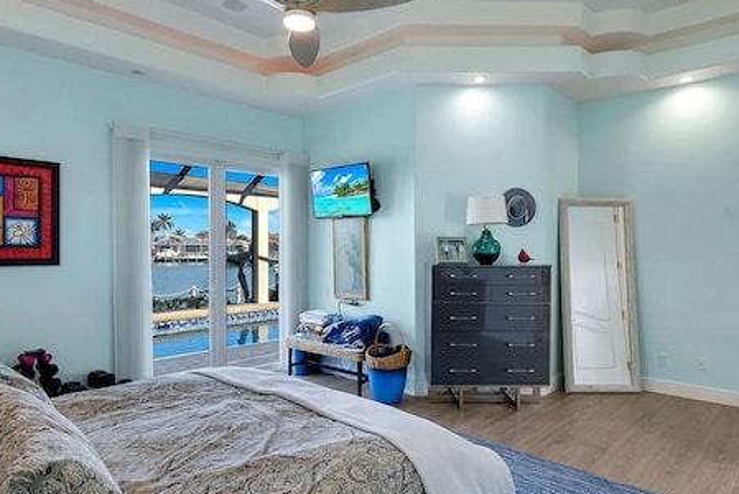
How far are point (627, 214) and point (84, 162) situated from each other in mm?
4995

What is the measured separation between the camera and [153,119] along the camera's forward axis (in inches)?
177

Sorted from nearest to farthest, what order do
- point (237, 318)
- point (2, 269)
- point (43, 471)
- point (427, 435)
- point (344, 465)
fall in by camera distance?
point (43, 471) < point (344, 465) < point (427, 435) < point (2, 269) < point (237, 318)

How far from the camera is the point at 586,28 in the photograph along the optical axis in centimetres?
416

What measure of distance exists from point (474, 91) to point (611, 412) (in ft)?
10.2

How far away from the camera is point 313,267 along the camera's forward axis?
5540 millimetres

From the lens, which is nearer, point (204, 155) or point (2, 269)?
point (2, 269)

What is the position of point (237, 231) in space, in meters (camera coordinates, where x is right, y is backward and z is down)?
(-1.44, -5.31, -0.17)

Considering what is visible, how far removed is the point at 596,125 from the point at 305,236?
11.0ft

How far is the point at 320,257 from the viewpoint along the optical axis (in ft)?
17.9

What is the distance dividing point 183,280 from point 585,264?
4018 mm

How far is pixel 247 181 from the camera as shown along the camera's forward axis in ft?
17.7

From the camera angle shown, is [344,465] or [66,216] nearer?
[344,465]

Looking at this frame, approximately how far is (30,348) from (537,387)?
13.8 feet

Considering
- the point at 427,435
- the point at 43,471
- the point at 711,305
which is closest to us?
the point at 43,471

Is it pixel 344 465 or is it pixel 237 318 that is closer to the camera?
pixel 344 465

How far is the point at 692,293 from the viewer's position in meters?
4.48

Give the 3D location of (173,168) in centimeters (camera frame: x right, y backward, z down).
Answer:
(-193, -482, -76)

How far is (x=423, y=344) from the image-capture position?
15.1ft

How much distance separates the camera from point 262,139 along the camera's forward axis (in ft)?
17.4

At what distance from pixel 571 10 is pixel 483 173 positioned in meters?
1.49

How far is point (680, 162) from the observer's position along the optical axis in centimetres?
455

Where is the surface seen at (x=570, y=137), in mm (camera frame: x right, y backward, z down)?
(2082, -5045, -1130)
